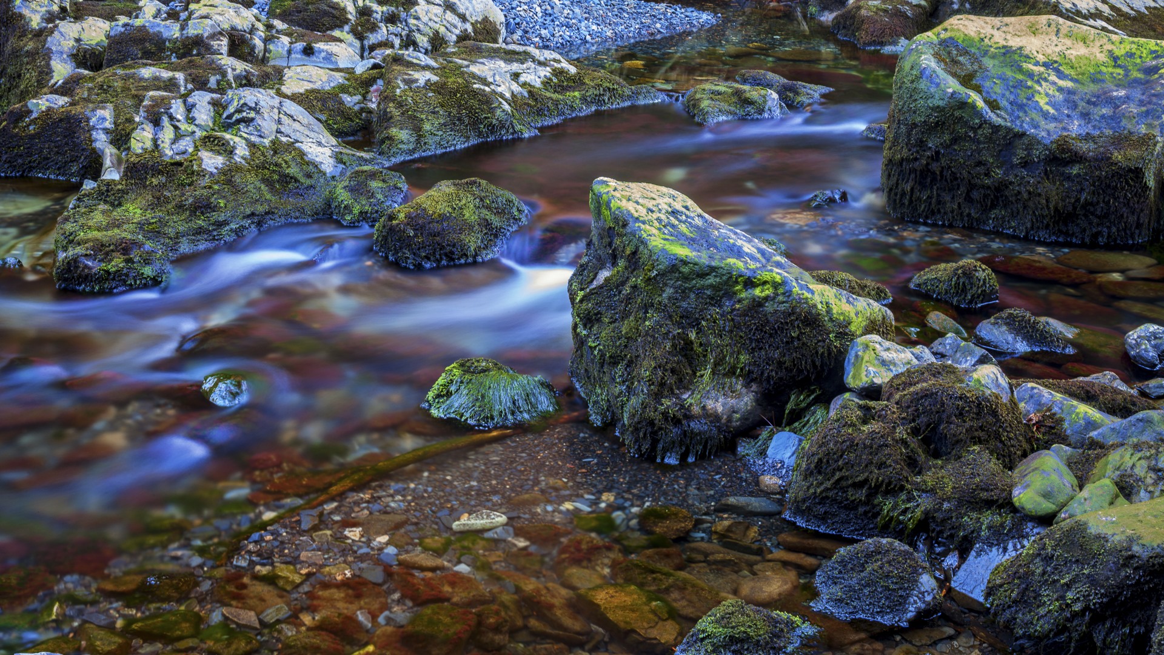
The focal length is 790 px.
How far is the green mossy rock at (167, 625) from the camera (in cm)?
375.0
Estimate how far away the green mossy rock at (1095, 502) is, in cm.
356.1
